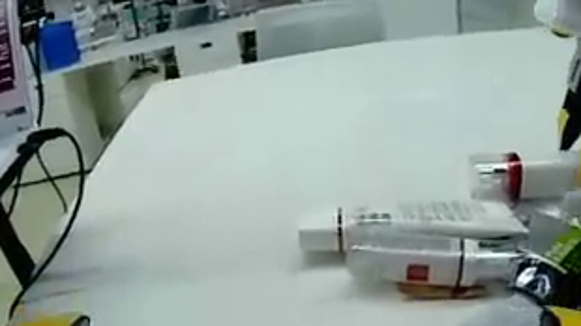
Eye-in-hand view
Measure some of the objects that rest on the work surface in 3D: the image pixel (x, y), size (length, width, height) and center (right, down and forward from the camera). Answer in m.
white bottle: [402, 259], [0.122, 0.025, 0.033], [0.102, 0.075, 0.258] m

